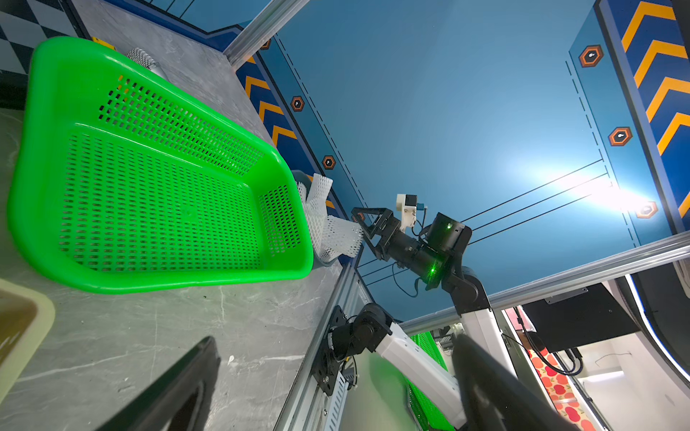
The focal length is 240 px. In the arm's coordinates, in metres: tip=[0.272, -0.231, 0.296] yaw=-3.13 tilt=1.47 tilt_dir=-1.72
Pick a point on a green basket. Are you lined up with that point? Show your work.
Green basket: at (157, 276)
Where the gripper would land if it went straight down: below the picture
Gap right in the picture ≈ -0.024 m
Gap up in the picture ≈ 0.099 m
Picture right, in the arm's axes = (cos(yaw), sin(yaw)) = (cos(-3.13), sin(-3.13)) = (-1.000, -0.012)
Picture up, in the arm's axes = (-sin(yaw), cos(yaw)) = (0.012, -1.000)
Move = gap right × picture right + gap up × picture up = -0.024 × (-1.000, -0.012) + 0.099 × (0.012, -1.000) = (0.025, -0.099) m
Goal = tip + move = (0.272, -0.231) + (0.025, -0.099) = (0.297, -0.330) m
Distance to move = √(0.025² + (-0.099)²) = 0.102 m
Lined up (within 0.02 m)? 0.102 ≥ 0.02, so no
